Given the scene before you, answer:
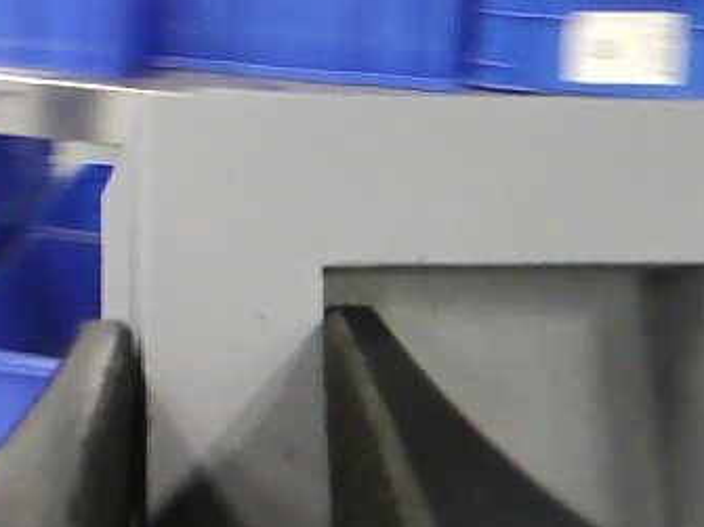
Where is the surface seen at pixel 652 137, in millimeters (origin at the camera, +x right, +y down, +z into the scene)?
(39, -17, 140)

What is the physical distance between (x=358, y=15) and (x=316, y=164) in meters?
0.896

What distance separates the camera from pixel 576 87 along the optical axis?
100.5 centimetres

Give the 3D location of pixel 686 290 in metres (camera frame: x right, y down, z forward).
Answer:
(0.044, 0.003, 0.149)

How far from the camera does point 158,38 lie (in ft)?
3.355

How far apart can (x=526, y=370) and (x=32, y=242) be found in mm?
1320

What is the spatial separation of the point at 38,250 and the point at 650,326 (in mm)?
1321

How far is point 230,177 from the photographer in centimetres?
11.8

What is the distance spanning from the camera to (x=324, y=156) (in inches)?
4.75

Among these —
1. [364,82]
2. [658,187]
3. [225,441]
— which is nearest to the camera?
[225,441]

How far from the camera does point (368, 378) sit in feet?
0.335

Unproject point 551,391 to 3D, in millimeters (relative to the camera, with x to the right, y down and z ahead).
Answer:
(26, 17, 148)

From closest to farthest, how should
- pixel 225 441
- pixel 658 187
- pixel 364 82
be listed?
pixel 225 441 → pixel 658 187 → pixel 364 82

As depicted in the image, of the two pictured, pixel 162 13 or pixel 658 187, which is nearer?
pixel 658 187

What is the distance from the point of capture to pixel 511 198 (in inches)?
5.00

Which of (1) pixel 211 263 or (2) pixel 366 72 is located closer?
(1) pixel 211 263

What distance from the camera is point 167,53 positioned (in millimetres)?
1026

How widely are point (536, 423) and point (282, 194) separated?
0.168 feet

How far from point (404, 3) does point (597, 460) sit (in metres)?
0.872

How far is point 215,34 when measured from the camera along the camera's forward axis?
1.019 m

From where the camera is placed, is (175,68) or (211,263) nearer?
(211,263)

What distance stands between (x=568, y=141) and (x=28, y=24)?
0.919 meters

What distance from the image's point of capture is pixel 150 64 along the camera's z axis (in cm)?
102.9
